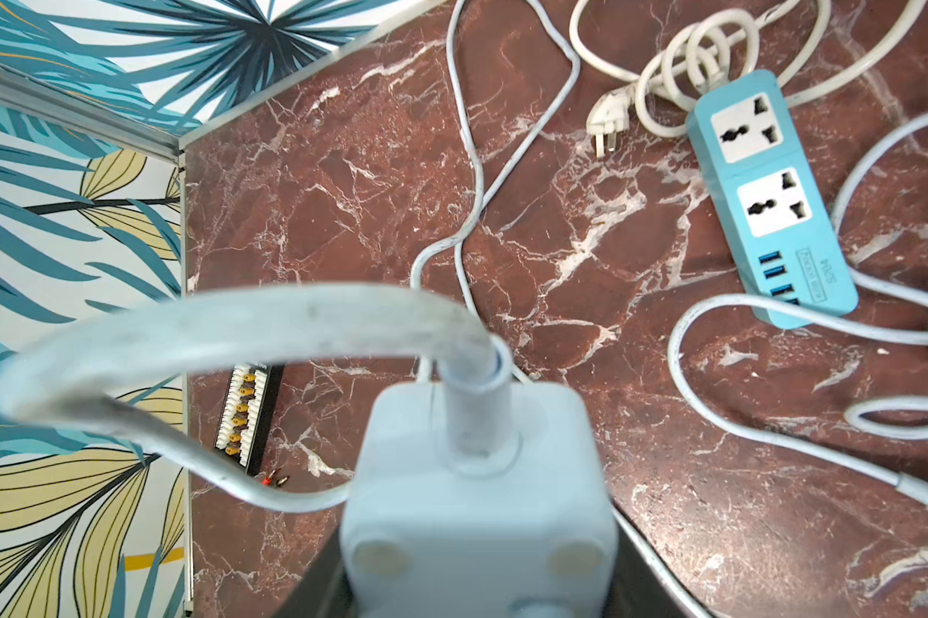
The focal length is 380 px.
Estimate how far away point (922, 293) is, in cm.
23.4
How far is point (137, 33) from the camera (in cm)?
44.8
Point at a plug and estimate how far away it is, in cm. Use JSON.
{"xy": [610, 114], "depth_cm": 31.1}
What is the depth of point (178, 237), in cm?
64.1
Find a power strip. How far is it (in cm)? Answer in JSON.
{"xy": [744, 135], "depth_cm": 25.2}
